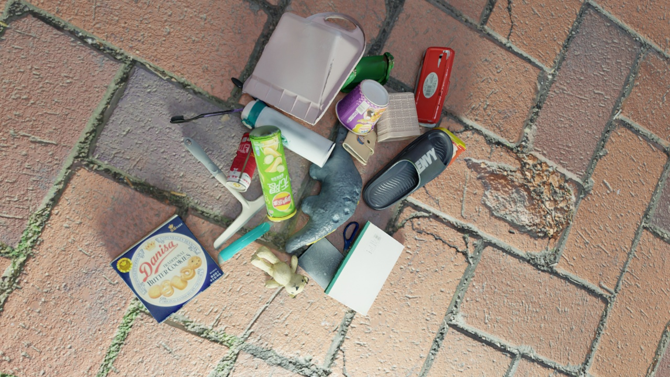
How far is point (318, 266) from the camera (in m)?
1.19
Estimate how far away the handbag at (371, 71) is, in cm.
116.9
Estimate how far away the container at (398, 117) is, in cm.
121.2
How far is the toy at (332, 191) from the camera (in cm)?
117.9
